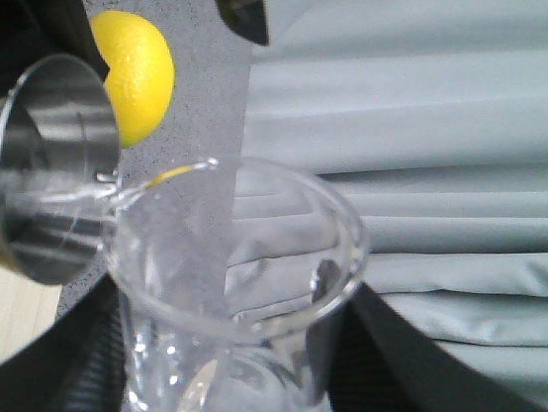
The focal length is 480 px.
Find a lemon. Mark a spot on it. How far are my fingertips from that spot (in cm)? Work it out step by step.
Where the fingertips would meet: pixel (237, 295), depth: about 11.7 cm
Lemon: pixel (134, 48), depth: about 28.4 cm
Forward = object depth - fingertip depth = 28.4 - 11.7 = 16.7 cm
Right of the fingertips: about -6.0 cm
Down from the fingertips: about -9.9 cm
Total distance = sqrt(forward^2 + right^2 + down^2) = sqrt(16.7^2 + (-6.0)^2 + (-9.9)^2) = 20.3 cm
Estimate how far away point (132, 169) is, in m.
0.416
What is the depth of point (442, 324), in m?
0.517
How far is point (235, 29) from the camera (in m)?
0.153
